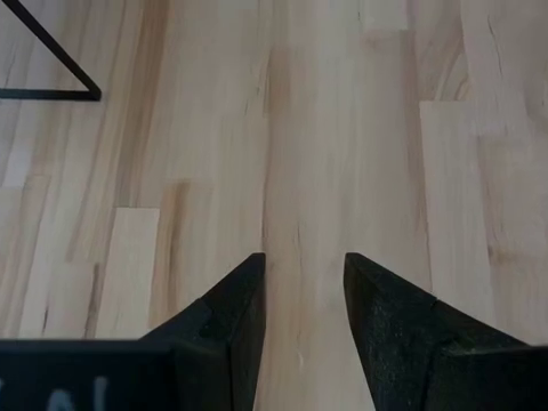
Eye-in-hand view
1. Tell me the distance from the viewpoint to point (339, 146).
33.3cm
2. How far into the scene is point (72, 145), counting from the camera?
35.9cm
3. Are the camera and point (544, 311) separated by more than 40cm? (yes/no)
No
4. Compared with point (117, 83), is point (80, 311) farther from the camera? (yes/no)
No
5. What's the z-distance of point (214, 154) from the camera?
34.2cm
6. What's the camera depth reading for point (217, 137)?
34.6cm
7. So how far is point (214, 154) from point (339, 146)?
11.5cm
